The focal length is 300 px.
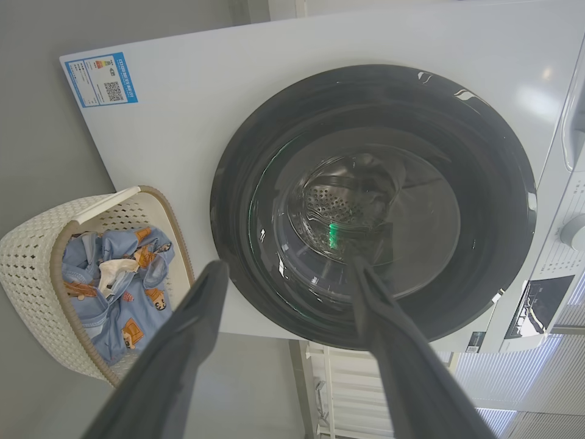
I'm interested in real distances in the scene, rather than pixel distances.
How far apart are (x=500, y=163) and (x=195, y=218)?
46.7 centimetres

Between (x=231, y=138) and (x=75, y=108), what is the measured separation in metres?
0.27

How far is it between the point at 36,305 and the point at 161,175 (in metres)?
0.25

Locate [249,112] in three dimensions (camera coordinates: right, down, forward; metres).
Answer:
(-0.060, -0.148, 0.415)

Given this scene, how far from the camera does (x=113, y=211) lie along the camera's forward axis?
19.70 inches

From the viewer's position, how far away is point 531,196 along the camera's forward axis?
14.97 inches

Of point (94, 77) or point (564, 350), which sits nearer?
point (94, 77)

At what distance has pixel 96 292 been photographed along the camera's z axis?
41.3cm

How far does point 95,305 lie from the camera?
409 millimetres

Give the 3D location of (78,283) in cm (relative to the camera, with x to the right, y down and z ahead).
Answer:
(-28.5, 8.6, 40.1)

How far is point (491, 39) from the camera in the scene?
0.31 metres

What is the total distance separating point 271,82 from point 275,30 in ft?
0.20

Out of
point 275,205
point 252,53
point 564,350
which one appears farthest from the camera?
point 564,350

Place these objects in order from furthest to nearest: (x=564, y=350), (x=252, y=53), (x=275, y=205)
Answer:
(x=564, y=350)
(x=275, y=205)
(x=252, y=53)

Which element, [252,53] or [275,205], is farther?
[275,205]

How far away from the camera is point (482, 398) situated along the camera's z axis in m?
1.98

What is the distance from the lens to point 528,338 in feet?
1.78

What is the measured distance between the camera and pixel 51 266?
33.7cm

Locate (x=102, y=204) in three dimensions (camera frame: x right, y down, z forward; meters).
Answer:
(-0.245, -0.019, 0.388)

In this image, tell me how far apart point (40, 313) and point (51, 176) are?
0.665 ft

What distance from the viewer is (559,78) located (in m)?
0.32

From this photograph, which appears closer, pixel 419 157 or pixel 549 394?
pixel 419 157

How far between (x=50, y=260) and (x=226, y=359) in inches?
31.62
